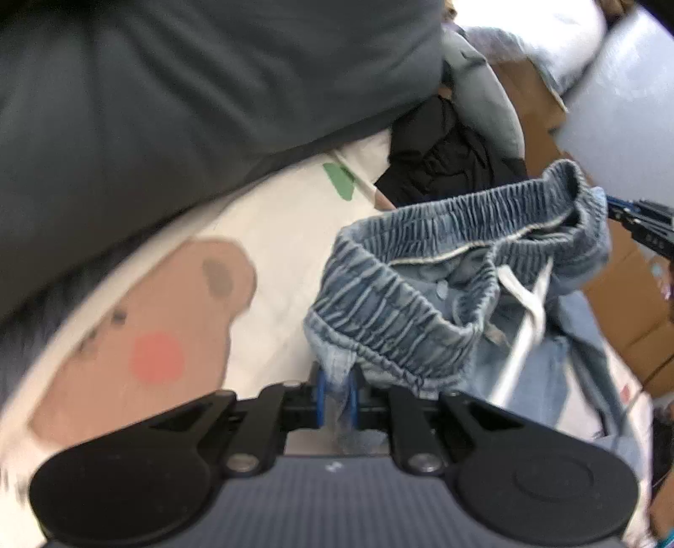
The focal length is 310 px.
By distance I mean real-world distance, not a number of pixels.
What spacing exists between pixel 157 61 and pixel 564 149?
730mm

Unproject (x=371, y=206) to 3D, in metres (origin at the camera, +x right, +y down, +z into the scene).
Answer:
(0.039, -0.100, 0.334)

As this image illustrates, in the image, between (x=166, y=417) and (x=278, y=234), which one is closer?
(x=166, y=417)

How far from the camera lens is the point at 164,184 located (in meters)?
0.19

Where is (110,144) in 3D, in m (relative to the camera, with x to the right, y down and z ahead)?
(-0.134, -0.091, 0.134)

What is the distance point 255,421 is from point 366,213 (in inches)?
11.09

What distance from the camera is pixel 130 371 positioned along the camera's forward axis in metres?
0.17

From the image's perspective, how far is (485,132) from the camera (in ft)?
1.21

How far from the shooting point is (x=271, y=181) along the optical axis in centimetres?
29.6

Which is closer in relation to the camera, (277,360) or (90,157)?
(90,157)

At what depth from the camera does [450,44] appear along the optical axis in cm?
31.0

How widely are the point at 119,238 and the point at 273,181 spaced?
16.0cm

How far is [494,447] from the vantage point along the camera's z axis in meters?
0.06

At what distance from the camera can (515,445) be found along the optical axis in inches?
2.34

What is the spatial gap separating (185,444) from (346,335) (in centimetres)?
9.9

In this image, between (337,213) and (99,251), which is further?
(337,213)

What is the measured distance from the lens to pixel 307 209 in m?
0.30

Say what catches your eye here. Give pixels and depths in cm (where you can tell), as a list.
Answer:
- white drawstring (527, 304)
- black garment (442, 156): 35.2 cm
- large dark grey cushion (190, 93): 15.5 cm
